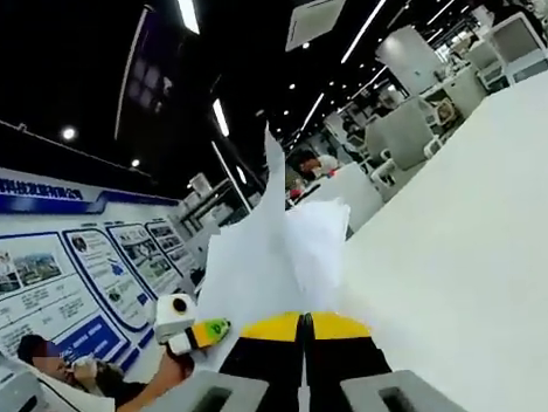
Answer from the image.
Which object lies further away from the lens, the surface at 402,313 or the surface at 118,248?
The surface at 118,248
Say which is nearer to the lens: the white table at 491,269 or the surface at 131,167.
The white table at 491,269
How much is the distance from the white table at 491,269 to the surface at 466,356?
3.7 inches
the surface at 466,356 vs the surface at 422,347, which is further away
The surface at 422,347
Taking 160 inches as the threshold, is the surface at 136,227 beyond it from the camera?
No
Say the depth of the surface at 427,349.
6.0 inches
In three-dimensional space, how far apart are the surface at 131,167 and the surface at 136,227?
48.6 inches
